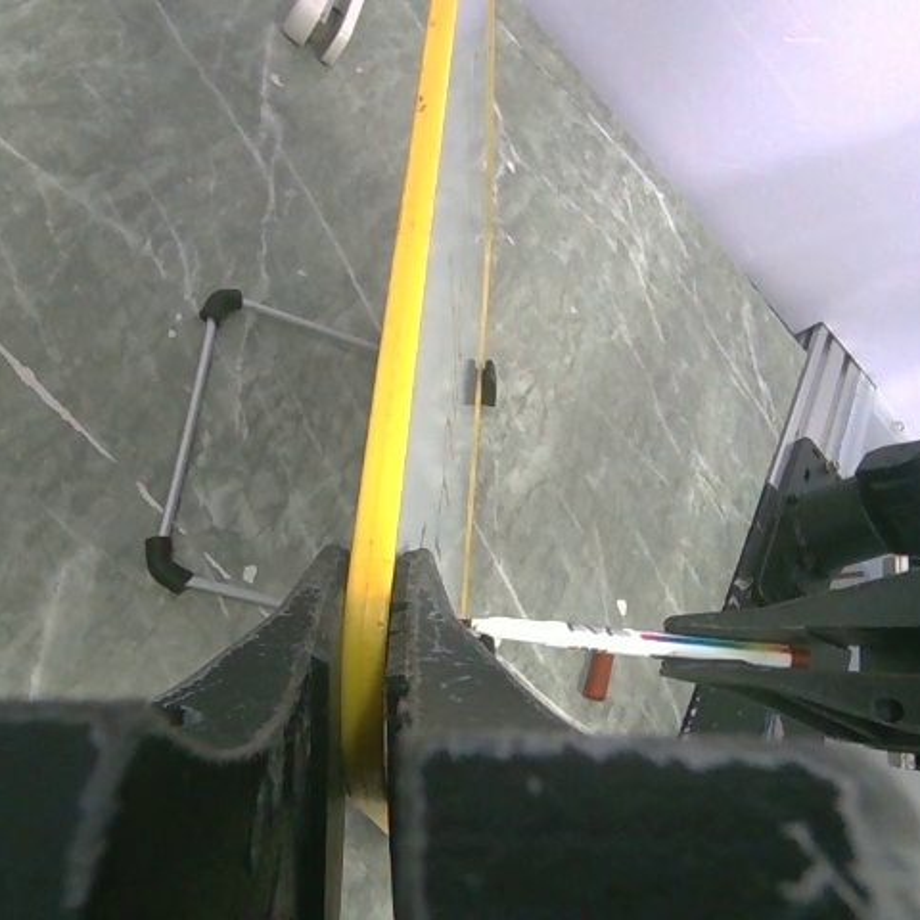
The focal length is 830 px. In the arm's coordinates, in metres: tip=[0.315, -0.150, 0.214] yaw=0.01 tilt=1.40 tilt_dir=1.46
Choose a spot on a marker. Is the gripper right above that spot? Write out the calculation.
Marker: pixel (556, 633)
Spot straight below the gripper: (82, 727)
Error right in the picture ≈ 0.151 m
Error up in the picture ≈ 0.038 m
Picture right, in the arm's axes = (cos(yaw), sin(yaw)) = (cos(0.01), sin(0.01)) = (1.000, 0.010)
Picture up, in the arm's axes = (-sin(yaw), cos(yaw)) = (-0.010, 1.000)
Move = error right · picture right + error up · picture up = 0.151 · (1.000, 0.010) + 0.038 · (-0.010, 1.000) = (0.151, 0.040) m
New position = tip + move = (0.315, -0.150) + (0.151, 0.040) = (0.466, -0.110) m
Length of the move = √(0.151² + 0.040²) = 0.156 m
Lined up (within 0.02 m)? 0.156 ≥ 0.02, so no
